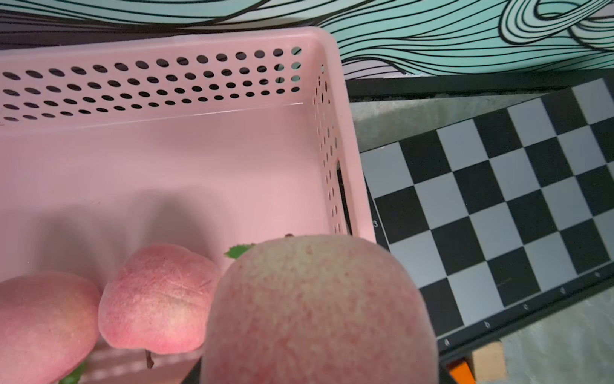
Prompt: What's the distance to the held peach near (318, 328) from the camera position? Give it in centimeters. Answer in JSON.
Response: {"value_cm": 5.8}

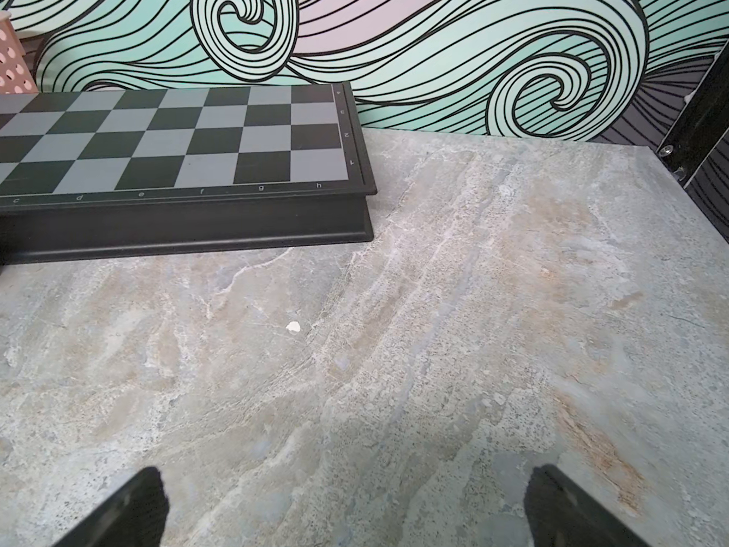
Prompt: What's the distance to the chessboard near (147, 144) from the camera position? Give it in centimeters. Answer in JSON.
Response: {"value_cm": 27.4}

